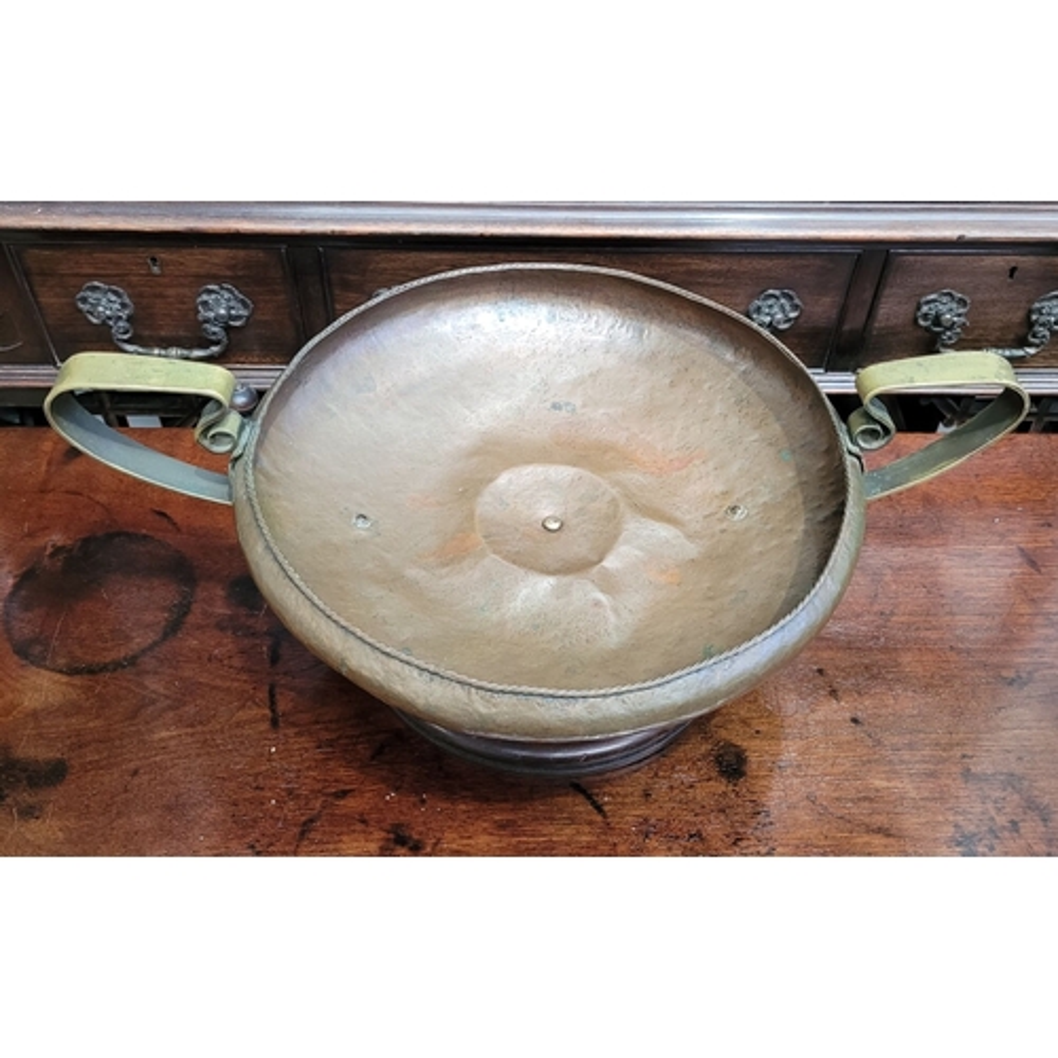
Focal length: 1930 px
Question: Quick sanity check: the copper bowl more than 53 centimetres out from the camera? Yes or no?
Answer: Yes

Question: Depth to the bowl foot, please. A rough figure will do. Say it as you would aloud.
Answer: One hundred ten centimetres

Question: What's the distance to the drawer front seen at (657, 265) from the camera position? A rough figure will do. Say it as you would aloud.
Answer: One hundred twenty-six centimetres

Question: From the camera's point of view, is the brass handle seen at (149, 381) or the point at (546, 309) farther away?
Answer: The point at (546, 309)

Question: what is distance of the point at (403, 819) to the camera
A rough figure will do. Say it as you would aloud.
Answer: One hundred eleven centimetres

